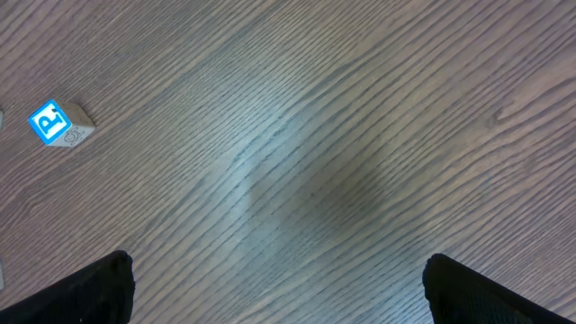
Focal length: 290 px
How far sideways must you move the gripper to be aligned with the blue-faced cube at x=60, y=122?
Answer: Best guess: 194 millimetres to the left.
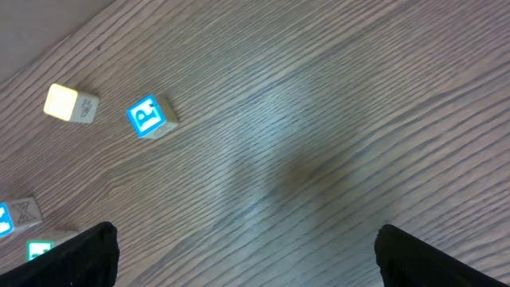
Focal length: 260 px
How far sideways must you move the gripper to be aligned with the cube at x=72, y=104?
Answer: Best guess: 173 millimetres to the left.
